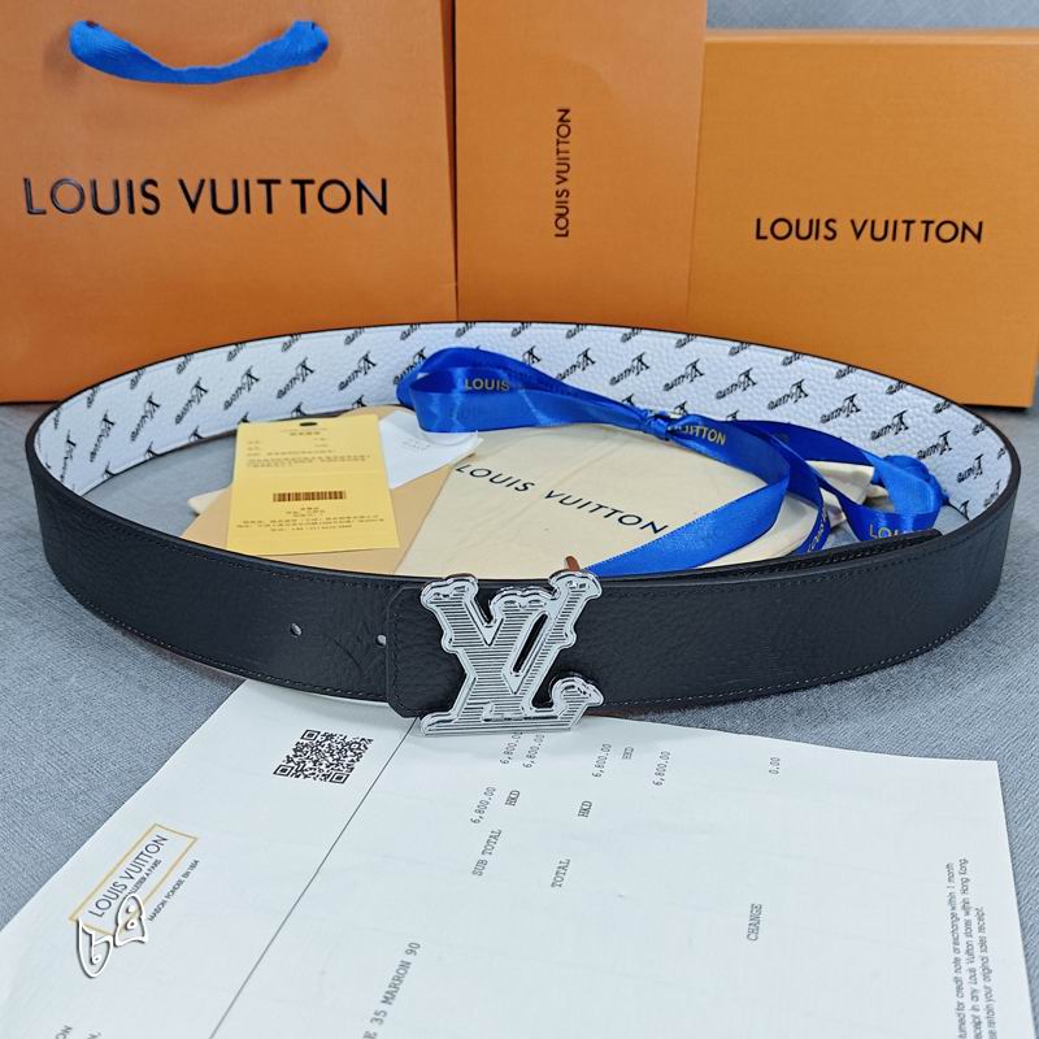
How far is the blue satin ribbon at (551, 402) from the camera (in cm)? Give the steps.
Edges: (395, 391), (935, 522)
True span ≈ 20.9 cm
Span in pixels = √((935 - 395)² + (522 - 391)²) = 556 px
Focal length ≈ 1280 px
Depth = focal length · true span / span in pixels = 1280 · 20.9 / 556 = 48.1 cm
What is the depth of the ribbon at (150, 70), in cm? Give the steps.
Edges: (67, 46), (328, 46)
True span ≈ 11.6 cm
Span in pixels = 328 - 67 = 261 px
Depth = focal length · true span / span in pixels = 1280 · 11.6 / 261 = 56.9 cm
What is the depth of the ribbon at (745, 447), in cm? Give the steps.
Edges: (395, 389), (936, 521)
True span ≈ 21.0 cm
Span in pixels = √((936 - 395)² + (521 - 389)²) = 557 px
Depth = focal length · true span / span in pixels = 1280 · 21.0 / 557 = 48.3 cm
